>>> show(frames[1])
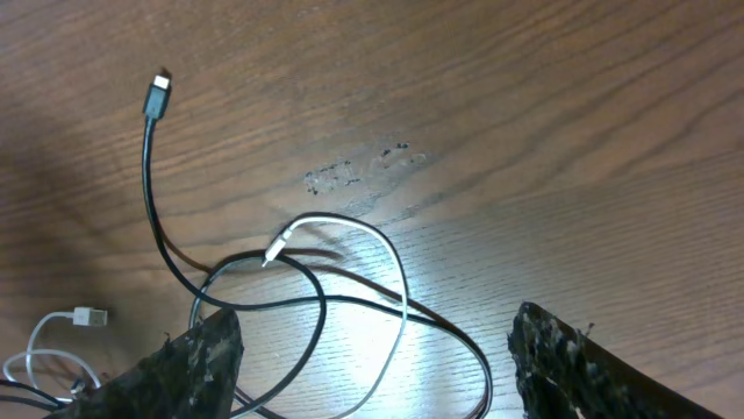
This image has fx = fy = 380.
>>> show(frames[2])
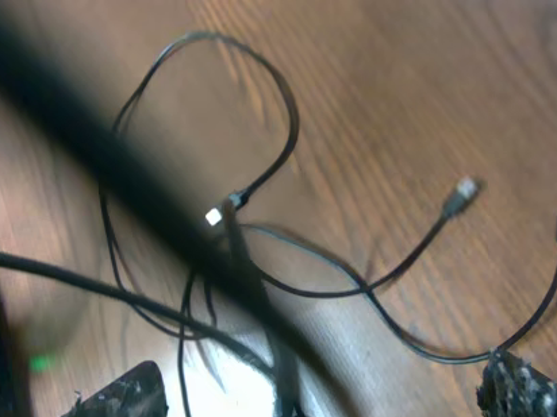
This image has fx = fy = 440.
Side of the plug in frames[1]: left.
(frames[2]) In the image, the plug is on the right.
